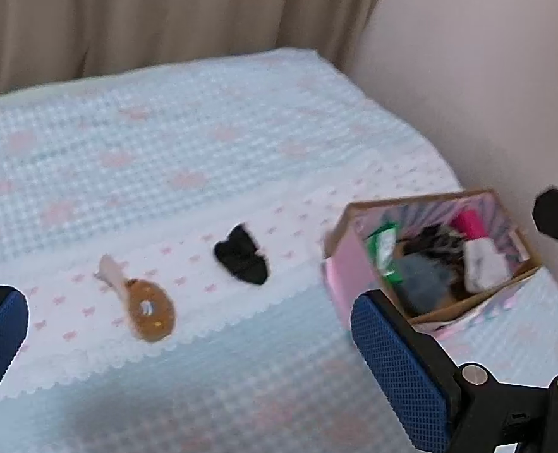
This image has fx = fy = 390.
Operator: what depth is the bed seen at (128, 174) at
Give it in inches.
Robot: 22.8 in
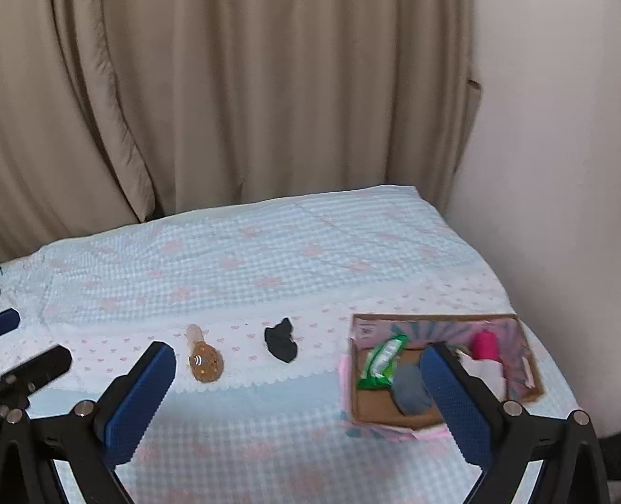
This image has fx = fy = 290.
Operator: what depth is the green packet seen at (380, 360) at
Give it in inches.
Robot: 16.4 in
